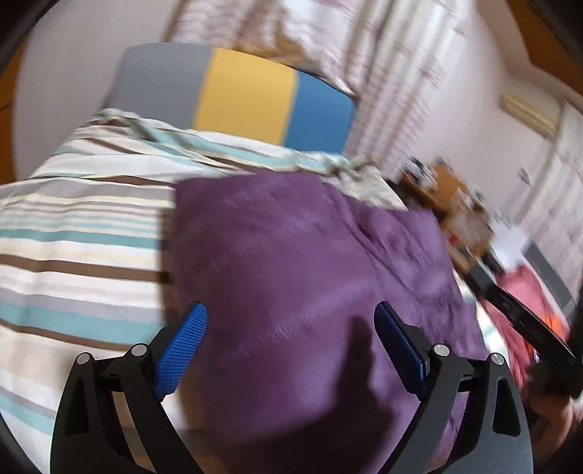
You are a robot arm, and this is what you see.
Find which of the purple coat near (x=313, y=277) and pixel (x=133, y=248) lies farther from the camera. pixel (x=133, y=248)
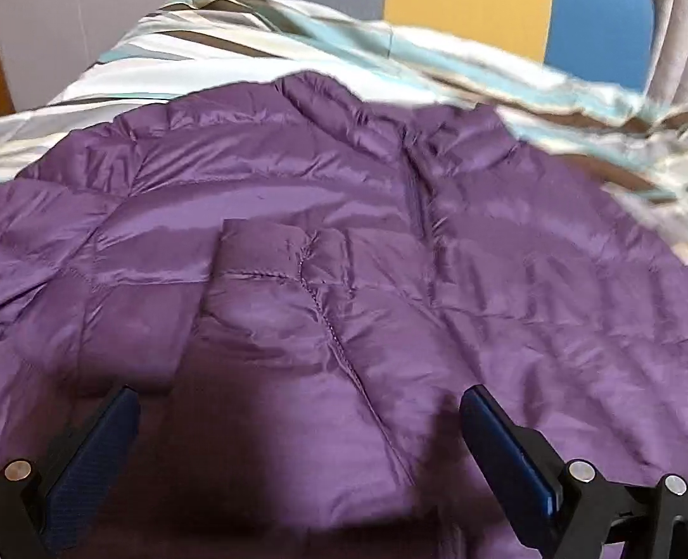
Find which of the purple quilted jacket near (x=521, y=263) and the bed near (x=236, y=23) lies farther from the camera. the bed
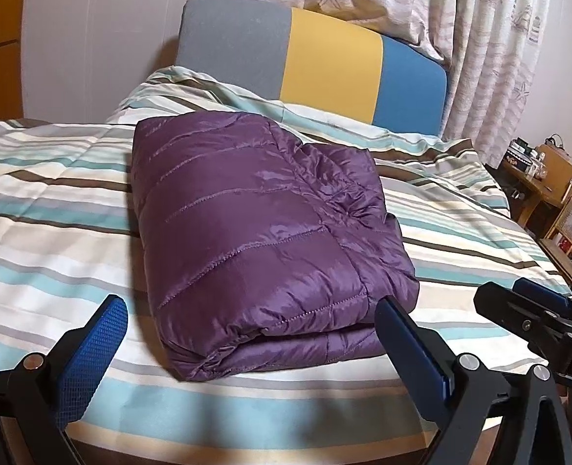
Find which of pixel (x=99, y=110) and the purple quilted puffer jacket near (x=267, y=231) lies farther from the camera. pixel (x=99, y=110)
